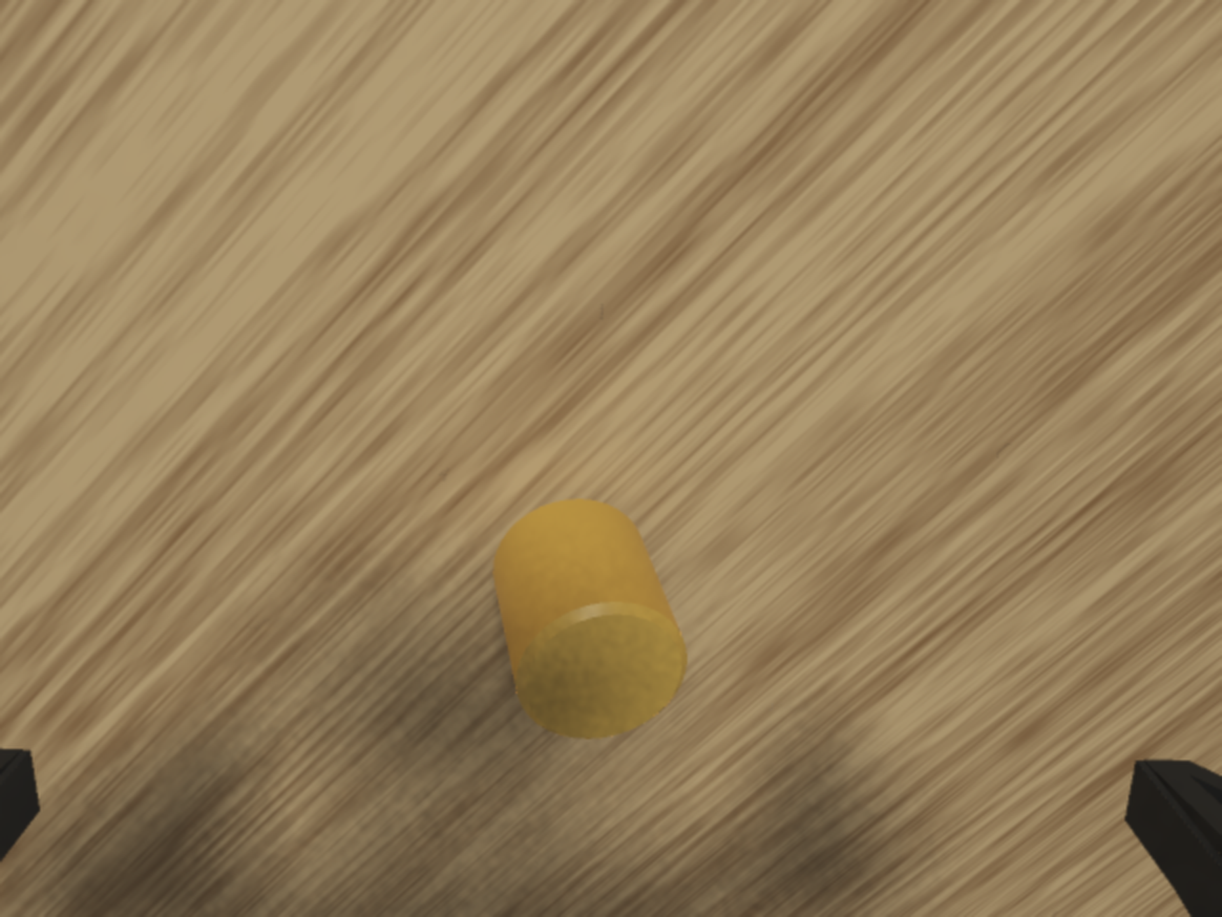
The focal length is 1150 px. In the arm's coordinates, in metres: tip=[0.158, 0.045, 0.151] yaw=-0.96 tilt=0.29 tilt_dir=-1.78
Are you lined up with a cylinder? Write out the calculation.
Cylinder: pixel (587, 621)
Where the gripper would land: (479, 362)
Error right in the picture ~ 0.012 m
Error up in the picture ~ -0.029 m
Picture right, in the arm's axes = (cos(yaw), sin(yaw)) = (cos(-0.96), sin(-0.96)) = (0.574, -0.819)
Picture up, in the arm's axes = (-sin(yaw), cos(yaw)) = (0.819, 0.574)
Move = error right * picture right + error up * picture up = 0.012 * (0.574, -0.819) + (-0.029) * (0.819, 0.574) = (-0.017, -0.026) m
Goal = tip + move = (0.158, 0.045) + (-0.017, -0.026) = (0.141, 0.019) m
Distance to move = sqrt((-0.017)**2 + (-0.026)**2) = 0.031 m
Lined up (within 0.02 m)? 0.031 >= 0.02, so no
